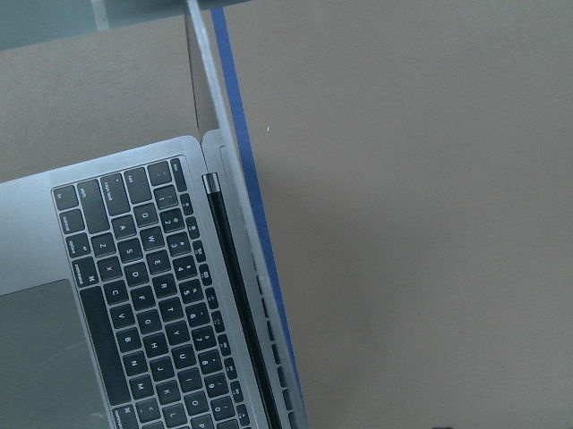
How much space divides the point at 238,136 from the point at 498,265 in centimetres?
23.6

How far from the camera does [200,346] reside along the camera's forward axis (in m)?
0.331

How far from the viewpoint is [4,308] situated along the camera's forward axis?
0.329m

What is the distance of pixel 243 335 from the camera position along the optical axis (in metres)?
0.333

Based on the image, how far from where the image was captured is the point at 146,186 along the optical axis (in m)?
0.331

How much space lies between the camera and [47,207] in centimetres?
33.0

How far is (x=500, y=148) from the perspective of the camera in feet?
1.103

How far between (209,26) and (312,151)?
0.132 m

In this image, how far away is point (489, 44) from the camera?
33.5cm

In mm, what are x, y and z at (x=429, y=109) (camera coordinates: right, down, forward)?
(116, -87, 337)

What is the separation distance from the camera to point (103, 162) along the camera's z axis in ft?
1.090

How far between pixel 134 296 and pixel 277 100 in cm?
19.4

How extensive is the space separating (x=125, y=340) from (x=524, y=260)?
327mm

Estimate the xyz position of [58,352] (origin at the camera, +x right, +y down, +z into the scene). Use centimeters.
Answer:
(-18.1, 10.9, 33.0)

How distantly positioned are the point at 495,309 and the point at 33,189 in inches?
15.13

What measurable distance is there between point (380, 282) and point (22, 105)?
327 mm

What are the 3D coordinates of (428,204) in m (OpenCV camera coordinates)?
(0.115, -0.010, 0.338)

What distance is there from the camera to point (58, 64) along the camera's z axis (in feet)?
1.113
